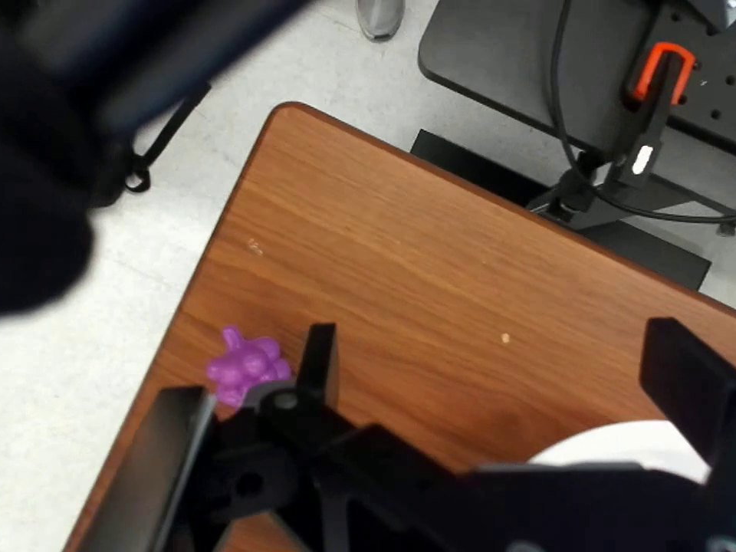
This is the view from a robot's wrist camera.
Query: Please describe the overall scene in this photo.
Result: A black gripper is positioned above a brown wood-grain table, on which rest a purple toy resembling a bunch of grapes and a white object with a curved edge. Beyond the table are a pale floor and a dark surface holding a black cable and an orange-red item. A dark, blurry part of the equipment covers the upper left of the view.
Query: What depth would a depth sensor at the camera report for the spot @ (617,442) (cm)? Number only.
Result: 27.8
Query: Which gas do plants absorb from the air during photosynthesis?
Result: Carbon dioxide.
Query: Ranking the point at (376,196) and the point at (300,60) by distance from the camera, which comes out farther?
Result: point at (300,60)
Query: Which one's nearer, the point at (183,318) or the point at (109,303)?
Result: point at (183,318)
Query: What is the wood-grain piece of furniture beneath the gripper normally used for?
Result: It is a table, which is normally used to provide a flat surface for placing or working on objects.
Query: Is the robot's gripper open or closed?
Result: The gripper is open, with its black fingers spread apart.
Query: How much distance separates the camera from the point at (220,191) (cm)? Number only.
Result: 103.8
